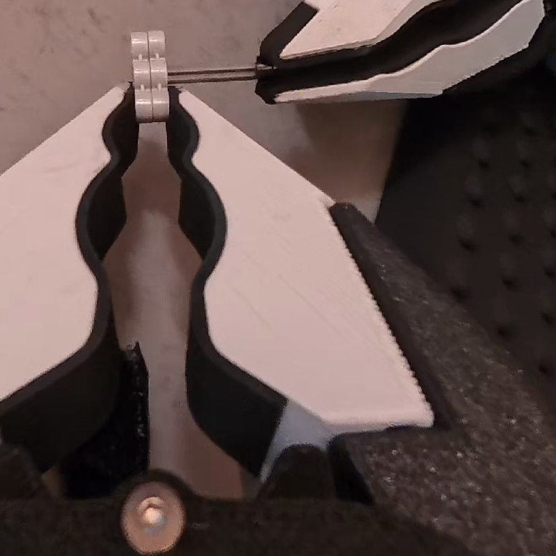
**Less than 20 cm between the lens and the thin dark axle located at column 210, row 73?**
Yep.

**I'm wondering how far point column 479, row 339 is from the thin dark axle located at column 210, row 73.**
8 cm.

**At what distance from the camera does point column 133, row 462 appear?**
15 cm.

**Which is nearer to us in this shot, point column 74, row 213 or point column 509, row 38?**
Point column 74, row 213.

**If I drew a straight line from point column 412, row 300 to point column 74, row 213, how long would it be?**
5 cm.

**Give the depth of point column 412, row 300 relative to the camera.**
9 cm.

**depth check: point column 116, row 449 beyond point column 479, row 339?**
Yep.

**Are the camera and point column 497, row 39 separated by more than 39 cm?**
Nope.

